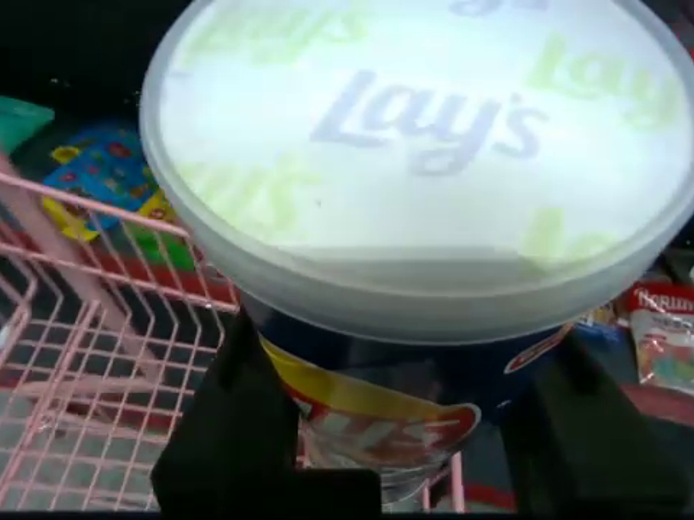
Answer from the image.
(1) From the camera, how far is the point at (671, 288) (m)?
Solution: Roughly 0.696 metres.
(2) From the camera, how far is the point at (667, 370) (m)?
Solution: Roughly 0.626 metres.
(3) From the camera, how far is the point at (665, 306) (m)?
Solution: Roughly 0.664 metres.
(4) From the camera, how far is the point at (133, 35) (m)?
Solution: Roughly 0.632 metres.
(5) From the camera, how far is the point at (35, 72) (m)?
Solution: Roughly 0.698 metres.
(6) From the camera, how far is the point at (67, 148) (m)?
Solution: Roughly 0.687 metres.
